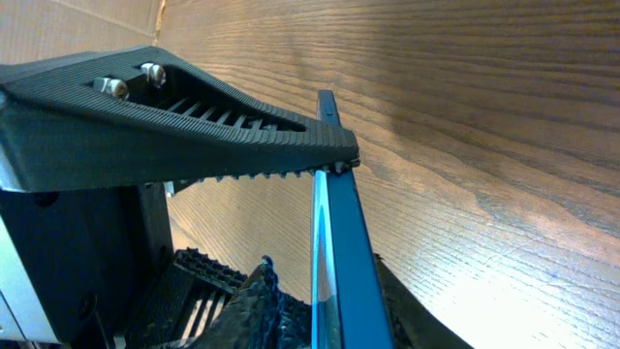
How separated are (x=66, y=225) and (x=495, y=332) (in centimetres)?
21.3

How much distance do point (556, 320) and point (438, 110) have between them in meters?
0.138

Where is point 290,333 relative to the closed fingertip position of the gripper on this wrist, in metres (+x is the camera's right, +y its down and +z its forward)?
(-0.006, 0.028, 0.028)

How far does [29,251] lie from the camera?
70 mm

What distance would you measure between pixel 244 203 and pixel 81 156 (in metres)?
0.328

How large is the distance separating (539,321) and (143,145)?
0.206 metres

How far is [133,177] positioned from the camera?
0.219 feet

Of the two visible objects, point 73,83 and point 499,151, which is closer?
point 73,83

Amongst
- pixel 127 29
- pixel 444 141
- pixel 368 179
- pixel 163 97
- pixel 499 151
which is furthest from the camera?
pixel 127 29

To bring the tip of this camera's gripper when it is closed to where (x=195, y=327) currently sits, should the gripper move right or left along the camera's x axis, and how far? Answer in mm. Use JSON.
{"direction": "left", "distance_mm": 46}

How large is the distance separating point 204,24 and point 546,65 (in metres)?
0.507

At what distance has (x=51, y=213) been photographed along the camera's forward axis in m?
0.076

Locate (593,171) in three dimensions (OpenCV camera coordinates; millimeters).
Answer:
(144, -1, 156)

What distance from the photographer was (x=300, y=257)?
0.997 feet

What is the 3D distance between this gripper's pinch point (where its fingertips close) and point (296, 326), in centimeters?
4.1

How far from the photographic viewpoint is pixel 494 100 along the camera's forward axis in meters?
0.193

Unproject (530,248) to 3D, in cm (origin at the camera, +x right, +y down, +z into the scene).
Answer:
(12.3, 4.2, 17.2)

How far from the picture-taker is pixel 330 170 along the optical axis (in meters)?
0.084

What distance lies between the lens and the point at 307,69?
0.325m

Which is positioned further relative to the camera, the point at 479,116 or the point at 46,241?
the point at 479,116

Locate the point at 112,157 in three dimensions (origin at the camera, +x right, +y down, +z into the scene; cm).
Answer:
(-4.0, -0.3, 6.3)

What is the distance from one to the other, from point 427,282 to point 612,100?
0.468 feet

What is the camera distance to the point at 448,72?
0.709ft

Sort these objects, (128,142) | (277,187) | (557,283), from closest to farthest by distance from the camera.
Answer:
1. (128,142)
2. (557,283)
3. (277,187)

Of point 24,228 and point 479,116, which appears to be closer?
point 24,228

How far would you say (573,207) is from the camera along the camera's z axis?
0.526 ft

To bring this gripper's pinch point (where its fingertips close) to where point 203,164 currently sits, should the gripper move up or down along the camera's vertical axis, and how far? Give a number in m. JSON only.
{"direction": "up", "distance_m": 0.037}
